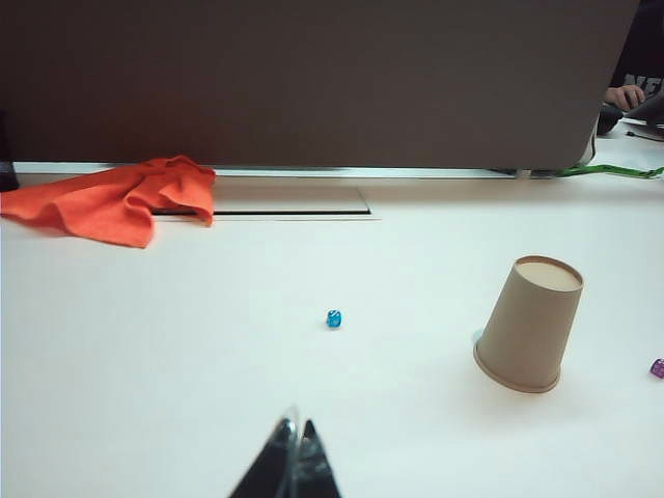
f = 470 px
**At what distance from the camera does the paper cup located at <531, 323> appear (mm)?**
I'd say 367 mm.

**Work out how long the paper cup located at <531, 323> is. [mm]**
Roughly 112 mm.

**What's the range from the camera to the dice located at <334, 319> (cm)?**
43.4 cm or so.

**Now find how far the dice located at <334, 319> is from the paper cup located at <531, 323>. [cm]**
Best guess: 16.8 cm.

